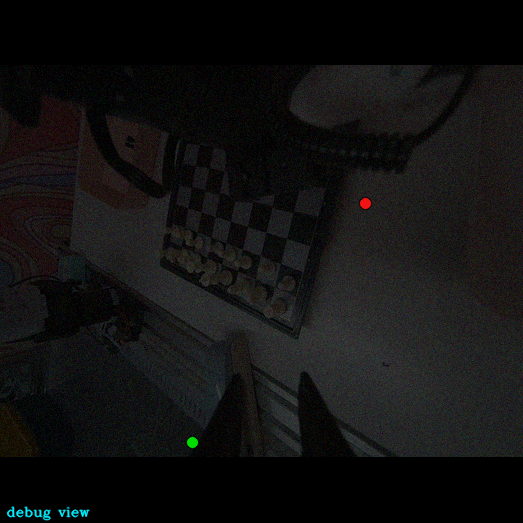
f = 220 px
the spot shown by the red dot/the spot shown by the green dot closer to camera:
The spot shown by the red dot
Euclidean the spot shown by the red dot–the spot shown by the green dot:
41.2 cm
